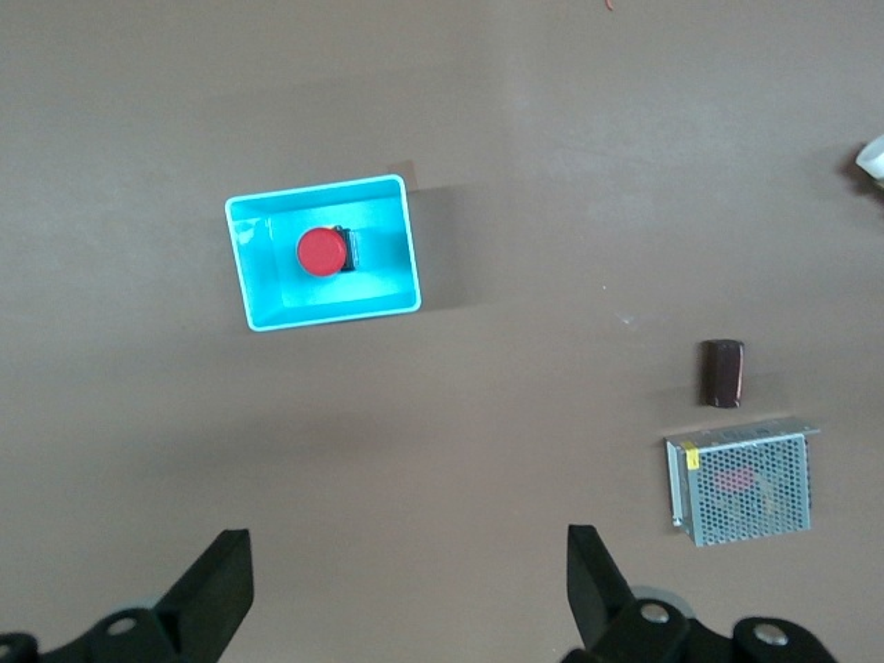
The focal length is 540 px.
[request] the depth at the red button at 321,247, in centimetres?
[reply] About 41.7 cm from the camera.
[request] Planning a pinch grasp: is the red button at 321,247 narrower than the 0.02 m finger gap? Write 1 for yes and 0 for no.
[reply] 0
